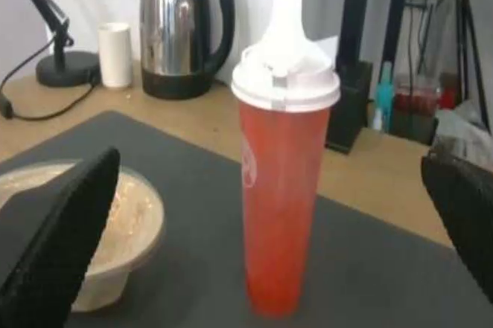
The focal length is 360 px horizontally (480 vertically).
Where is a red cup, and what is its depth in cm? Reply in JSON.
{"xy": [282, 143], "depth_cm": 27.9}
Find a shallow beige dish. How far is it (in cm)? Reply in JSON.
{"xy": [135, 219], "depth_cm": 37.6}
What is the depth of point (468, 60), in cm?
237.5
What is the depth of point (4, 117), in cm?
66.7
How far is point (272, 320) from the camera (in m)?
0.354
